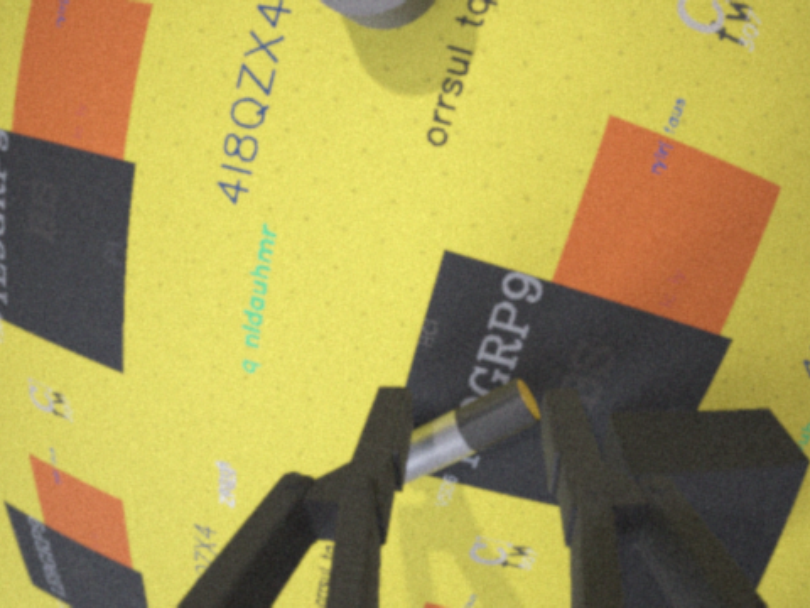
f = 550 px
If the end effector travels 1.7 in straight along where it's pointed, does it stop short of the point at <728, 71>? no
If the end effector travels 2 in straight along where it's pointed, does it stop short of the point at <331, 154>? no
Vertically, in the tool's frame, how far is it from the tool tip's line to the point at <331, 154>? No need to be exact. 3 in up
To aim at the point at <728, 71>, where should the TCP go, across and up or down? No need to be exact. 3 in right, 4 in up
Before grasping the point at <331, 154>, does the gripper need to go left? yes
